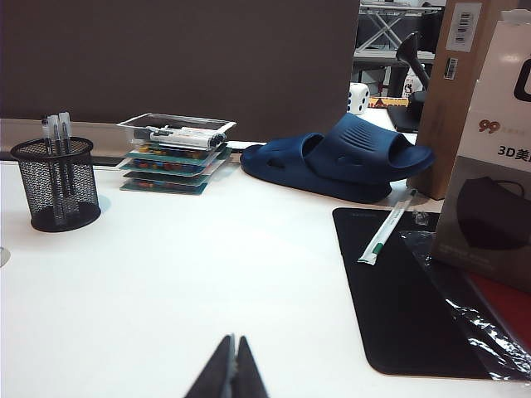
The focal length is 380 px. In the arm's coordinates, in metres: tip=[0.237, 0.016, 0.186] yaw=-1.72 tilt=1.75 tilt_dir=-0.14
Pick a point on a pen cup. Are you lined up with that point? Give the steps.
Pen cup: pixel (58, 182)
Going straight down, the gripper lands: below the picture
Gap right in the picture ~ -0.253 m
Gap up in the picture ~ 0.352 m
Picture right, in the arm's axes = (cos(yaw), sin(yaw)) = (cos(-1.72), sin(-1.72)) = (-0.149, -0.989)
Picture up, in the arm's axes = (-sin(yaw), cos(yaw)) = (0.989, -0.149)
Move = gap right * picture right + gap up * picture up = -0.253 * (-0.149, -0.989) + 0.352 * (0.989, -0.149) = (0.386, 0.198) m
Goal = tip + move = (0.237, 0.016) + (0.386, 0.198) = (0.623, 0.214) m
Distance to move = sqrt(0.386**2 + 0.198**2) = 0.434 m
Lined up (within 0.02 m)? 0.434 >= 0.02, so no
